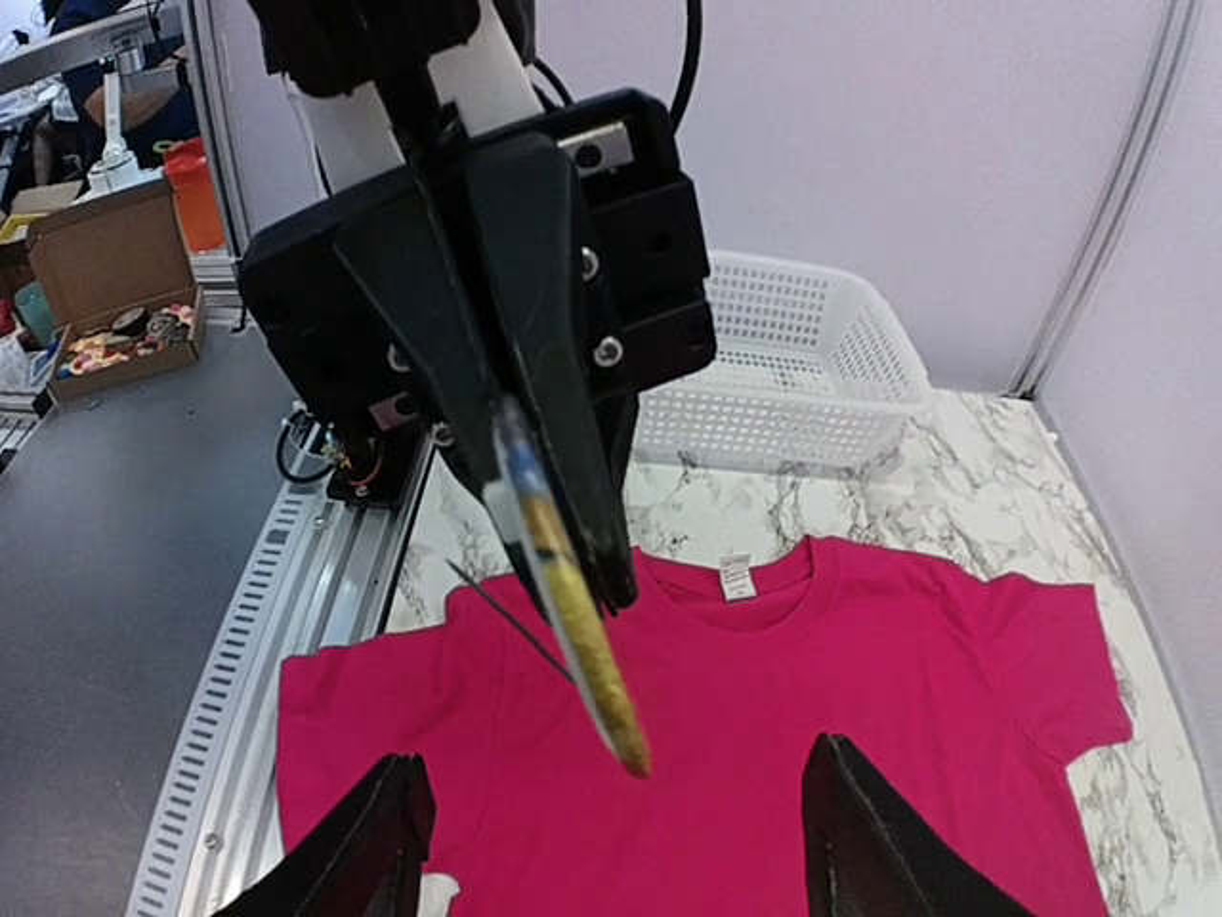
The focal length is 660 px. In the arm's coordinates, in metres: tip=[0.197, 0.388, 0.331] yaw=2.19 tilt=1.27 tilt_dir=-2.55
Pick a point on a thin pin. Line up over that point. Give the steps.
Thin pin: at (455, 568)
Spot straight below the gripper: below the picture
Gap right in the picture ≈ -0.080 m
Gap up in the picture ≈ 0.267 m
Picture right, in the arm's axes = (cos(yaw), sin(yaw)) = (cos(2.19), sin(2.19)) = (-0.580, 0.814)
Picture up, in the arm's axes = (-sin(yaw), cos(yaw)) = (-0.814, -0.580)
Move = gap right × picture right + gap up × picture up = -0.080 × (-0.580, 0.814) + 0.267 × (-0.814, -0.580) = (-0.171, -0.220) m
Target = tip + move = (0.197, 0.388) + (-0.171, -0.220) = (0.026, 0.168) m
Length of the move = √((-0.171)² + (-0.220)²) = 0.279 m
Lined up before the move (within 0.02 m)? 0.279 ≥ 0.02, so no
